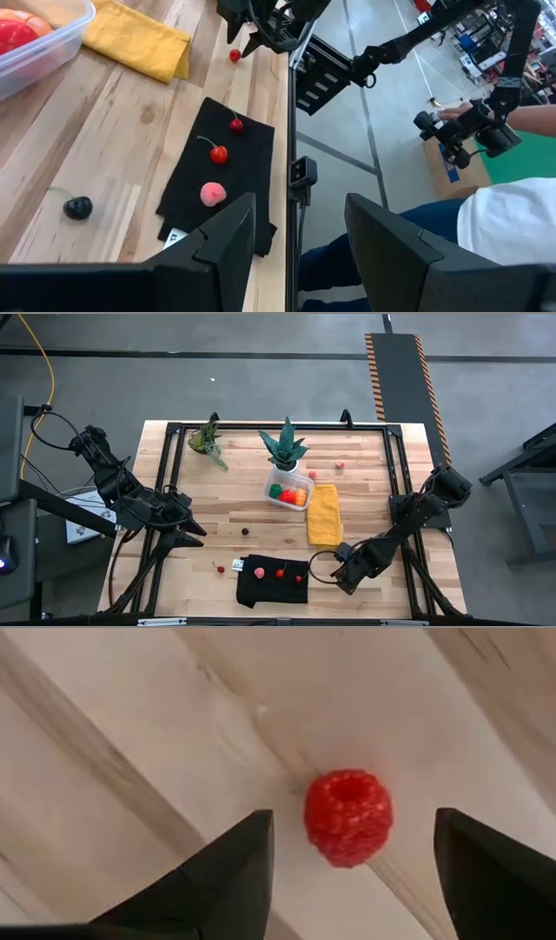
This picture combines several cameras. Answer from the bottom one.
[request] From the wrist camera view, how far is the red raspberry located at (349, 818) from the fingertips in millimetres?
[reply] roughly 8 mm
